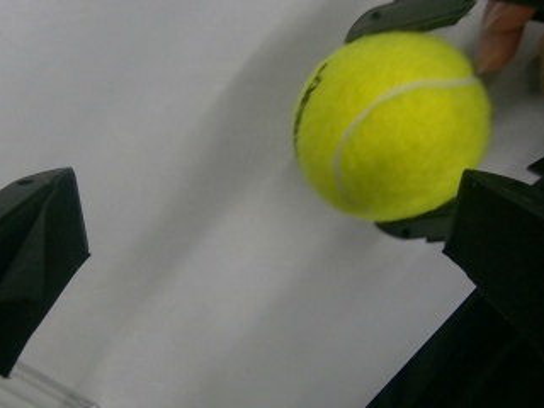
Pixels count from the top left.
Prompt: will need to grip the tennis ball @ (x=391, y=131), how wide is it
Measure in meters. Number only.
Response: 0.061

